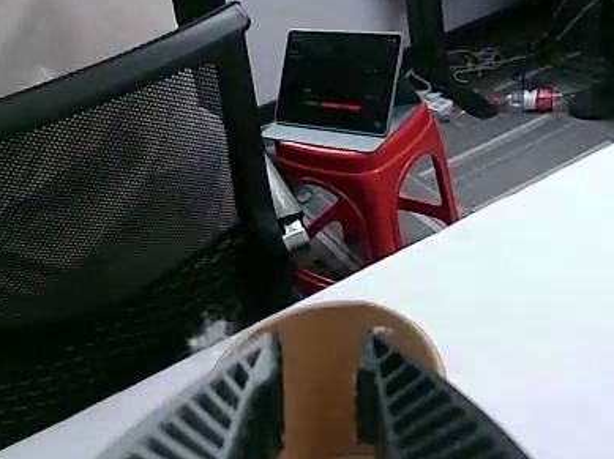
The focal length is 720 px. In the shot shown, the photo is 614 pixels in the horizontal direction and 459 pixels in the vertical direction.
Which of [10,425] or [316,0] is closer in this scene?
[10,425]

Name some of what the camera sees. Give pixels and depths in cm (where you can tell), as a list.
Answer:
- open laptop (338,81): 120.3 cm
- black mesh chair (56,204)
- floor (523,149): 185.2 cm
- bottle (529,98): 200.3 cm
- red stool (363,182): 115.4 cm

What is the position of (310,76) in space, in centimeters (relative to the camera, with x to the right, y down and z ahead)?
(0.5, -26.4, 123.1)

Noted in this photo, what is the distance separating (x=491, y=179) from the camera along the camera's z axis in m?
1.78

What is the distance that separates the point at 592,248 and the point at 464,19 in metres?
1.91

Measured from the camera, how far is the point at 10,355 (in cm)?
67.9

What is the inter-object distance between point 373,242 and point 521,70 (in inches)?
44.81

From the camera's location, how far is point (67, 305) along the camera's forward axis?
664 mm

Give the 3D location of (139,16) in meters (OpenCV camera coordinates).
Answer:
(-0.153, -0.195, 0.656)

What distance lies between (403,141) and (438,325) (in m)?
0.76

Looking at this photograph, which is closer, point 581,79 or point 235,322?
point 235,322

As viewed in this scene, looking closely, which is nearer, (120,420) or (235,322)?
(120,420)

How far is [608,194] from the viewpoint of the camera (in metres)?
0.54

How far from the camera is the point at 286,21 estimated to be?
203.1 cm

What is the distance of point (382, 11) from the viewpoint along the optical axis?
2.14m

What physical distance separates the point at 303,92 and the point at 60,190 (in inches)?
28.30

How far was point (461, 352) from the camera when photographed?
449 mm

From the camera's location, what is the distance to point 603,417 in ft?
1.31
